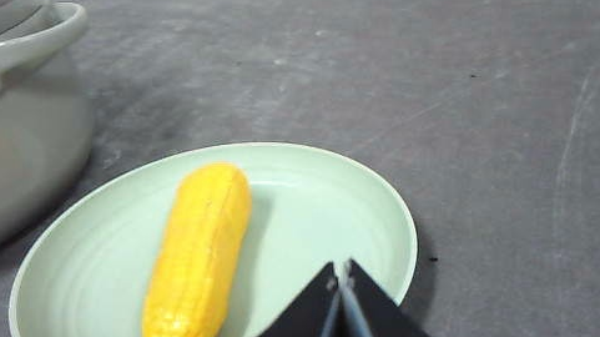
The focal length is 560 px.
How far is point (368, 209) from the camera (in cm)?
32.8
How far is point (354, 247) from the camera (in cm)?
31.3
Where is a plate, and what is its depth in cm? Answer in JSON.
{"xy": [322, 209], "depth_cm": 34.1}
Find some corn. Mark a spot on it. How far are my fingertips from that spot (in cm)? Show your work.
Where the fingertips would meet: pixel (341, 275), depth ≈ 13.4 cm
Corn: pixel (186, 302), depth ≈ 24.4 cm
Forward = object depth − fingertip depth = 24.4 − 13.4 = 11.0 cm
Right of the fingertips ≈ -6.7 cm
Down from the fingertips ≈ 3.3 cm
Total distance = √(forward² + right² + down²) = √(11.0² + (-6.7)² + 3.3²) = 13.3 cm
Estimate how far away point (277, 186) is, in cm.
36.1
